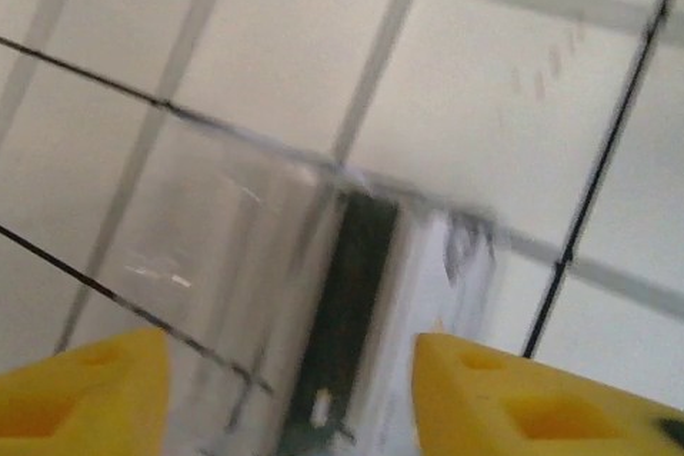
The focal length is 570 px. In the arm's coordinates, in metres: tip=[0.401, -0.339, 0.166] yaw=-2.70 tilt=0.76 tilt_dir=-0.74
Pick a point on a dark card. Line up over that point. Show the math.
Dark card: at (357, 295)
Going straight down, the gripper lands at: (389, 326)
Offset right in the picture: about -0.010 m
Offset up in the picture: about 0.010 m
Picture right, in the arm's axes = (cos(yaw), sin(yaw)) = (cos(-2.70), sin(-2.70)) = (-0.904, -0.427)
Picture up, in the arm's axes = (-sin(yaw), cos(yaw)) = (0.427, -0.904)
Move = offset right * picture right + offset up * picture up = -0.010 * (-0.904, -0.427) + 0.010 * (0.427, -0.904) = (0.013, -0.005) m
New position = tip + move = (0.401, -0.339) + (0.013, -0.005) = (0.414, -0.344) m
Length of the move = sqrt(0.013^2 + (-0.005)^2) = 0.014 m
Lined up already (within 0.02 m)? 0.014 < 0.02, so yes
